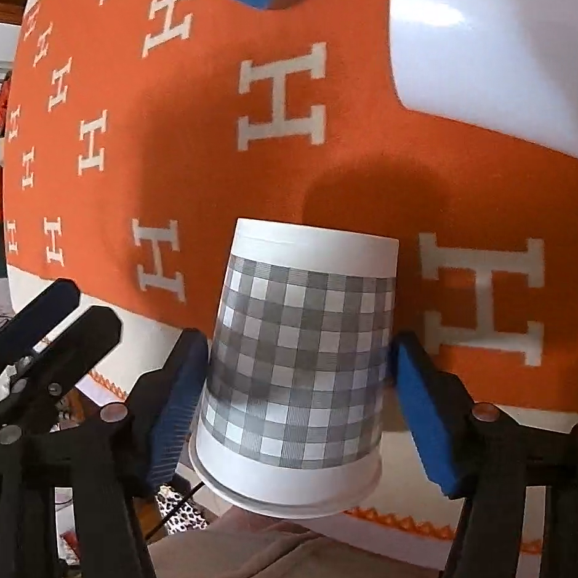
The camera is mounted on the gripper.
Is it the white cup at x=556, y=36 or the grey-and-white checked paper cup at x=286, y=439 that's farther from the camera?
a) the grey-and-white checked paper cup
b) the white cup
a)
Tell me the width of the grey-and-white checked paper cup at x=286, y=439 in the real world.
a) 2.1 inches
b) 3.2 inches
a)
